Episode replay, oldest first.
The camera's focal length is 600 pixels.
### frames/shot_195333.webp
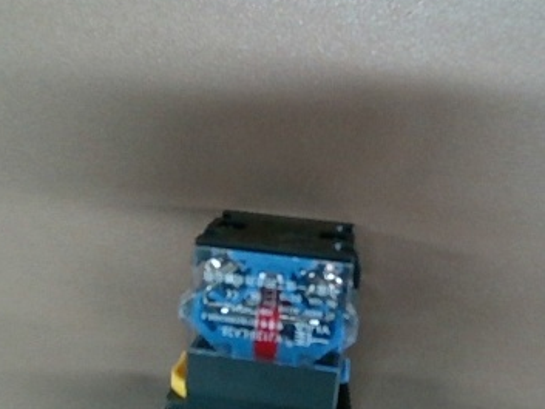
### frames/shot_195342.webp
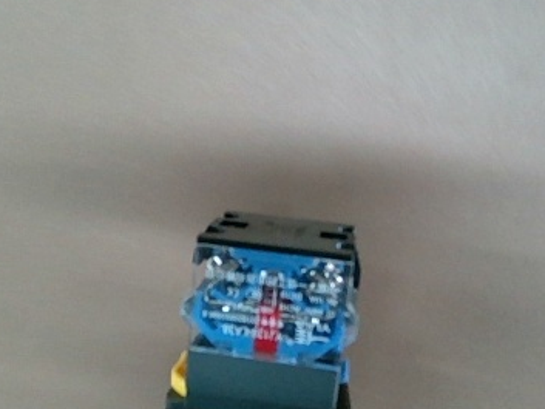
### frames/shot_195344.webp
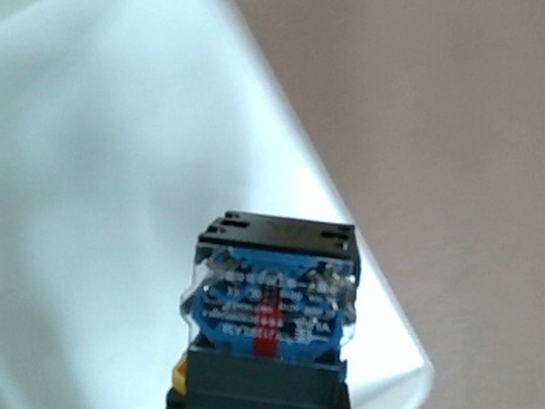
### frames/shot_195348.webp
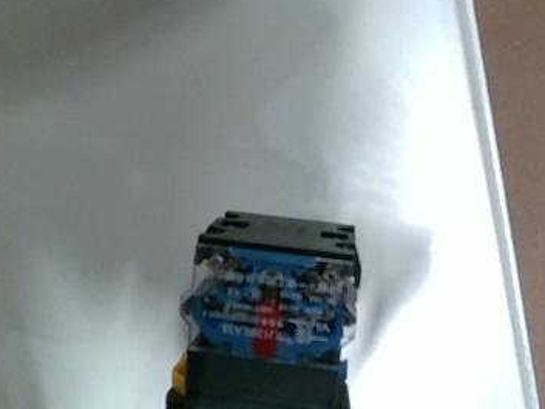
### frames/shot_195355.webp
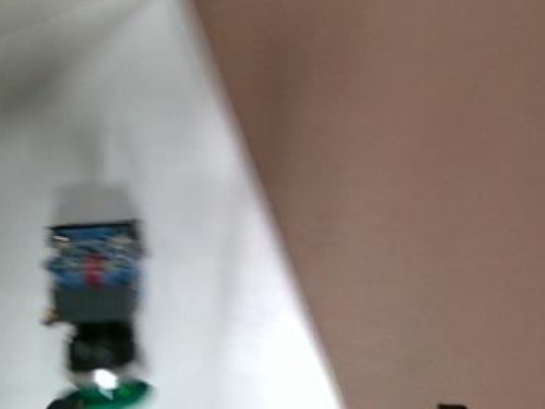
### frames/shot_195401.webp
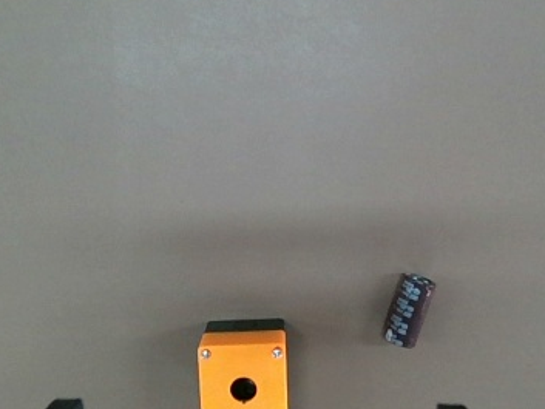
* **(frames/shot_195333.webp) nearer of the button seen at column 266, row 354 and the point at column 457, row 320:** button seen at column 266, row 354
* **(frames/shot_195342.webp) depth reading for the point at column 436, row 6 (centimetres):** 20
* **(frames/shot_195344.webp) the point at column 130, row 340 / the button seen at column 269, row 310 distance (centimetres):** 20
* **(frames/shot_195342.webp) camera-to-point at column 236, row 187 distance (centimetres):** 22
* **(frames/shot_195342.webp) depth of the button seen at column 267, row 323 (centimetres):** 13
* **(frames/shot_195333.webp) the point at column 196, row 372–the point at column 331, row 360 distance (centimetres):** 3
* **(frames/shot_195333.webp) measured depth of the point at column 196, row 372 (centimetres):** 13
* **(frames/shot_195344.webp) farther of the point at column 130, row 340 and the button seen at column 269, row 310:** point at column 130, row 340
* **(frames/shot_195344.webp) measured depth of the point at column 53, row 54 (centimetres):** 30
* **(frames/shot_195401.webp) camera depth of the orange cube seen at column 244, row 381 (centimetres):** 51
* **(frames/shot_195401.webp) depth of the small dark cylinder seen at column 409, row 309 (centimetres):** 52
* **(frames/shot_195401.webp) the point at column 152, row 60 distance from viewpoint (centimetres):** 52
